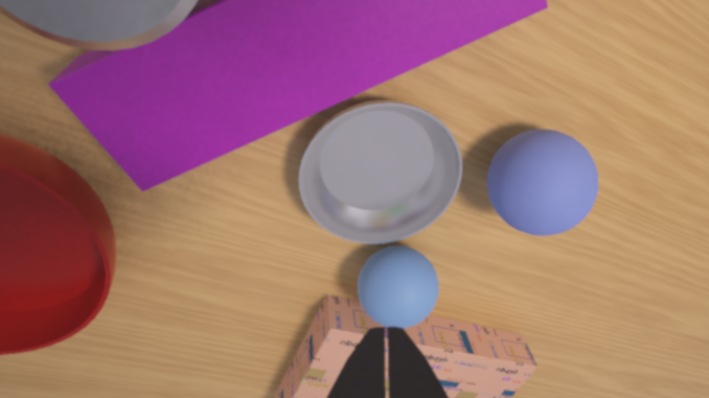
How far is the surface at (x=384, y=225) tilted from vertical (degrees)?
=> 35°
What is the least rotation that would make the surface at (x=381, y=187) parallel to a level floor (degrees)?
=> 0°
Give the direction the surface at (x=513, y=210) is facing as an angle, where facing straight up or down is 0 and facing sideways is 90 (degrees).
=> 51°
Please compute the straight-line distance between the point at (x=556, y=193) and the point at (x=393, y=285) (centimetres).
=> 12cm
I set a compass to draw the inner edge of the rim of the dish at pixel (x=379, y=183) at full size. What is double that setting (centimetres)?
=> 10cm
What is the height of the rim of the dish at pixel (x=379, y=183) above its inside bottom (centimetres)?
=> 2cm
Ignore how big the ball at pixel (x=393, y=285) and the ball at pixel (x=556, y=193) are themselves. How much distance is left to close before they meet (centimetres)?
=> 6cm
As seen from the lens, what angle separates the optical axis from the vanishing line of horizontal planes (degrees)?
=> 55°
